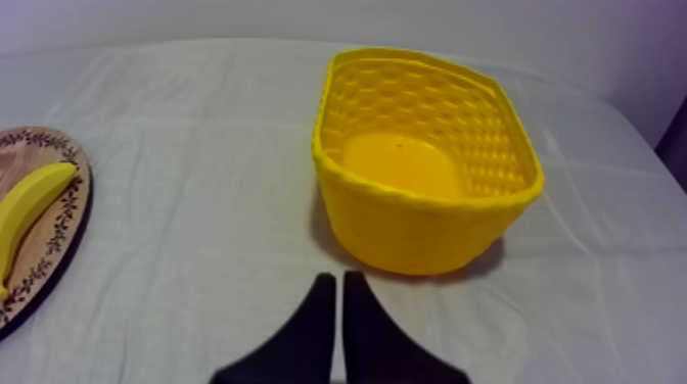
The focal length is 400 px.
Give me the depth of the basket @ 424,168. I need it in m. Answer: Its depth is about 0.427m.
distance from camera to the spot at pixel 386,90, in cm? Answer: It's about 42.1cm away.
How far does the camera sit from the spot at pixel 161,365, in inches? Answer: 9.1in from the camera.
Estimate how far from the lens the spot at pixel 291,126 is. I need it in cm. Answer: Around 44.4cm.
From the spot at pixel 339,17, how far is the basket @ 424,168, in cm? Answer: Best guess: 31.0cm.
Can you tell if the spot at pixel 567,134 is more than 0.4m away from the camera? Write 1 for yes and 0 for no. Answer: 1
